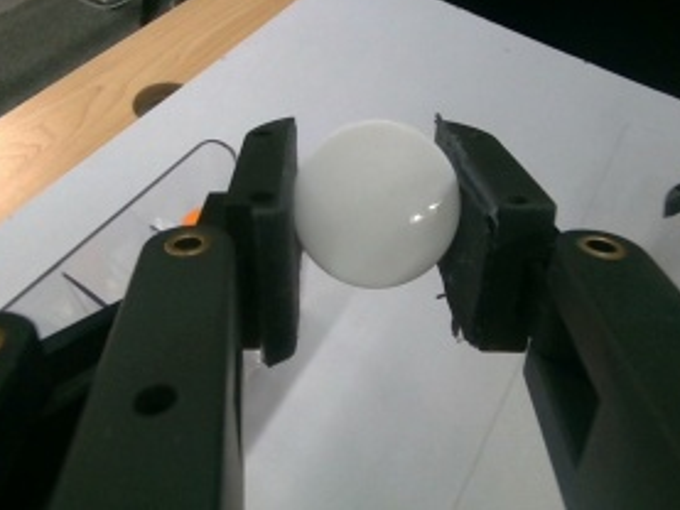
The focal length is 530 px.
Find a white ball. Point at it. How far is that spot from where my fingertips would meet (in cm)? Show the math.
Where the fingertips would meet: at (352, 192), depth ≈ 10.8 cm
White ball: at (376, 185), depth ≈ 9.2 cm
Forward = object depth - fingertip depth = 9.2 - 10.8 = -1.6 cm
Right of the fingertips ≈ 0.4 cm
Down from the fingertips ≈ -0.1 cm
Distance = √(forward² + right² + down²) = √((-1.6)² + 0.4² + (-0.1)²) = 1.7 cm
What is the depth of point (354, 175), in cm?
9.3
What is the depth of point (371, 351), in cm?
29.2
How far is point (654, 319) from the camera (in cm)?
6.2
